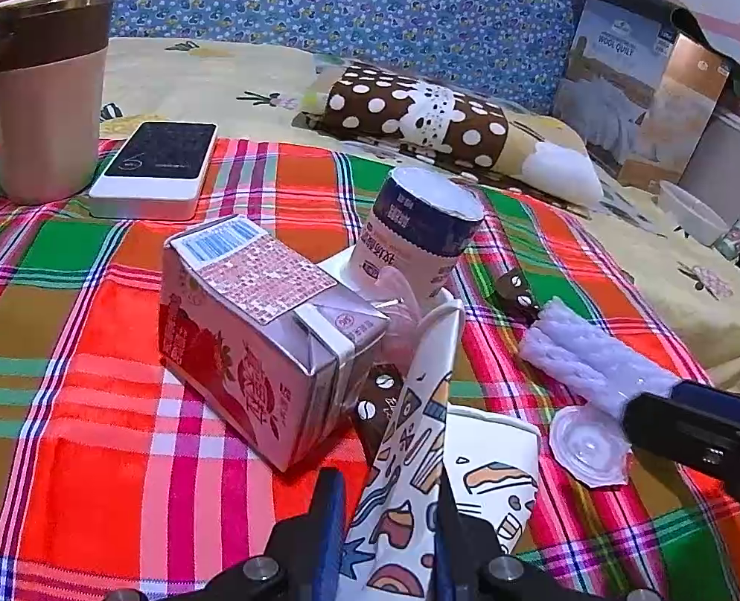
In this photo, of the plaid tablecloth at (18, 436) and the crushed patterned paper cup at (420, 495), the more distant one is the plaid tablecloth.
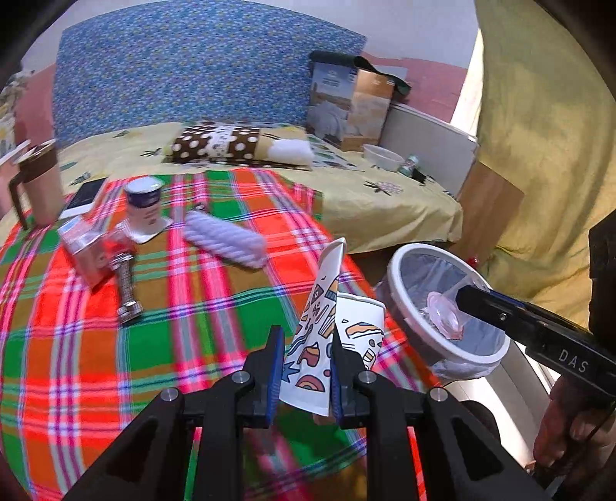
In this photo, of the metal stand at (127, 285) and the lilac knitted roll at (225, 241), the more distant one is the lilac knitted roll.
